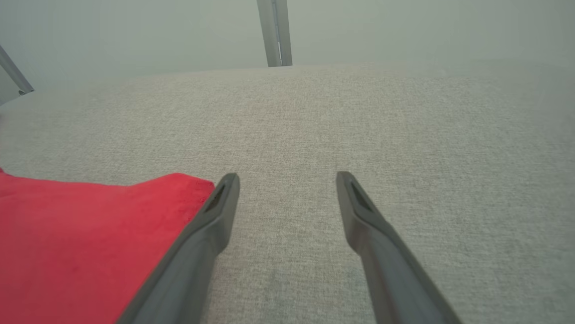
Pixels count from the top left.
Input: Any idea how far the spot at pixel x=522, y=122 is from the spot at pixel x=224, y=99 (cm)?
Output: 31.3 centimetres
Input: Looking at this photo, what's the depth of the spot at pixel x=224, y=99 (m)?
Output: 0.306 metres
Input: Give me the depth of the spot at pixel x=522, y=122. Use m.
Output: 0.230 metres
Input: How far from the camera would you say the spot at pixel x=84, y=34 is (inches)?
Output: 27.7 inches
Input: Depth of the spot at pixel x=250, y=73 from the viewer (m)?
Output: 0.376 metres
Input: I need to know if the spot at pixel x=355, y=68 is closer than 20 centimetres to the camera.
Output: no
